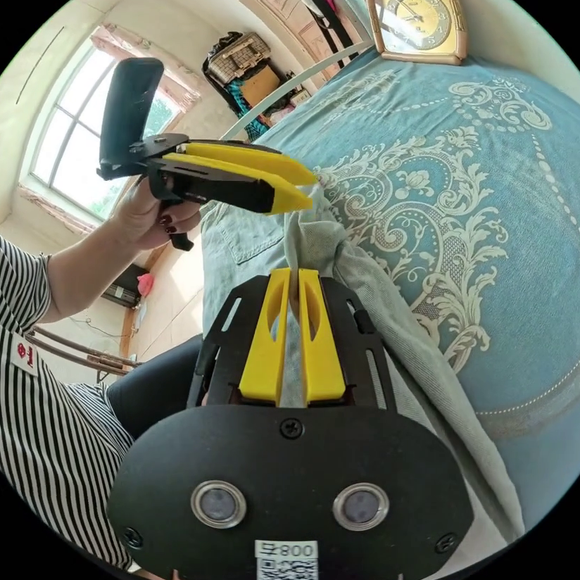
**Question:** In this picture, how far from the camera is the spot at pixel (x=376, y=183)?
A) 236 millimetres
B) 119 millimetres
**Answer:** A

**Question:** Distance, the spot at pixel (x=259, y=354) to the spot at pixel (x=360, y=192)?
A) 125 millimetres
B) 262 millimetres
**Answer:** B

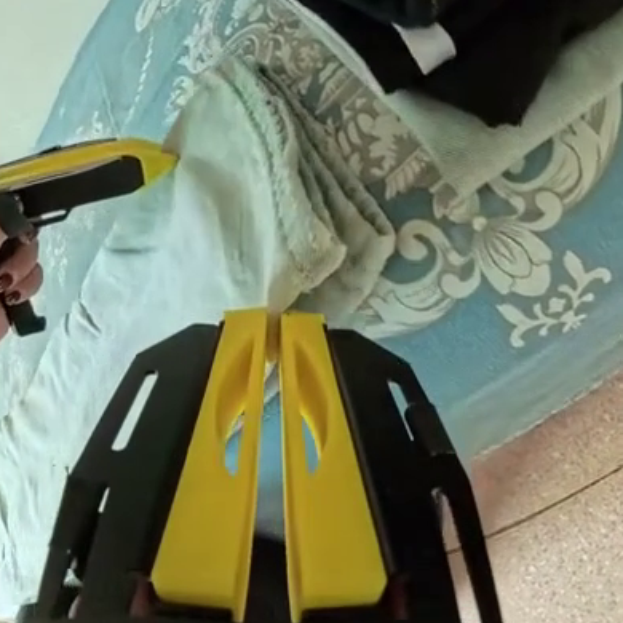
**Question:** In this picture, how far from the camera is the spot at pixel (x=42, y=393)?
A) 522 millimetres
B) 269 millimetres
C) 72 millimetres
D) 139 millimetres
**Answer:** A

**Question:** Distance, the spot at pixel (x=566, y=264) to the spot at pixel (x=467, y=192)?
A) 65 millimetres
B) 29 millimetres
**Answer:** A

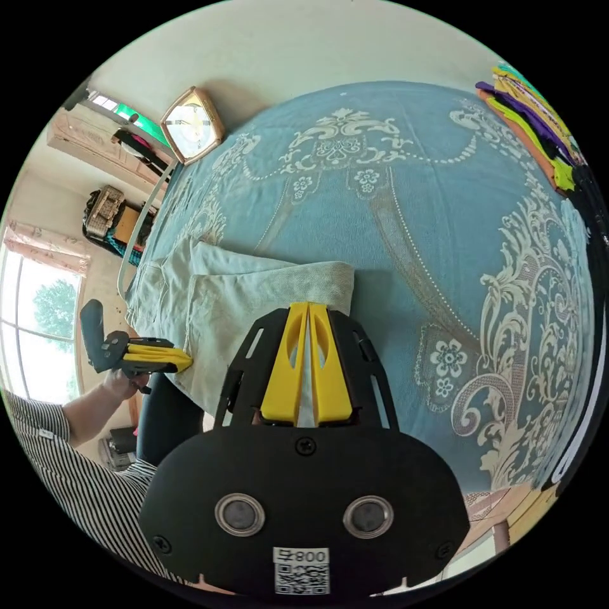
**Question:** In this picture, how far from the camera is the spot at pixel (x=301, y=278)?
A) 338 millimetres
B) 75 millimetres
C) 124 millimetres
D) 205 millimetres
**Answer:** D

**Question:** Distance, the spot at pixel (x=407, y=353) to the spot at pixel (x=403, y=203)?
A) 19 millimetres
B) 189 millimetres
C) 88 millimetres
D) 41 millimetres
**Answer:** B

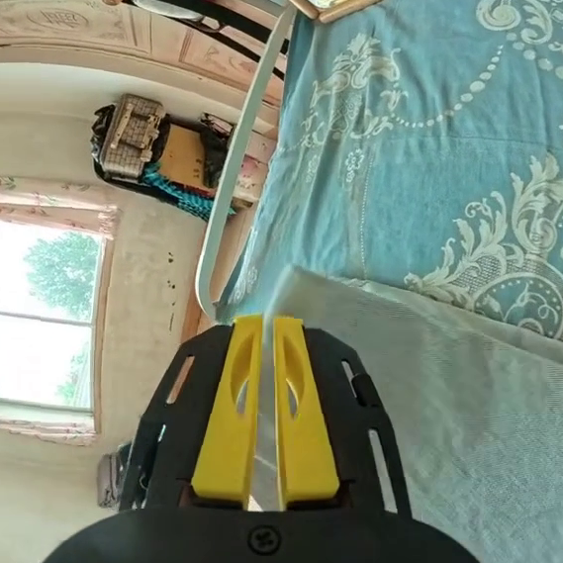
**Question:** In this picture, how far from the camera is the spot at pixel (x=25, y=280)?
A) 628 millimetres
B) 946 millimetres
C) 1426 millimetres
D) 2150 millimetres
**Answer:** D

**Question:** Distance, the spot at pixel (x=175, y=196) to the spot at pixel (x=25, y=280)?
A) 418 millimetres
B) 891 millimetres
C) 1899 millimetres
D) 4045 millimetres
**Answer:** C

